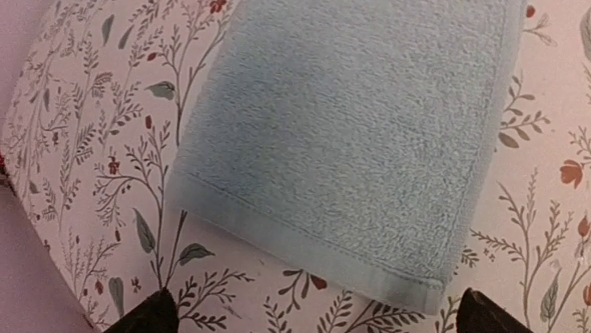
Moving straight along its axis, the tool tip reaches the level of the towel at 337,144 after eight centimetres.
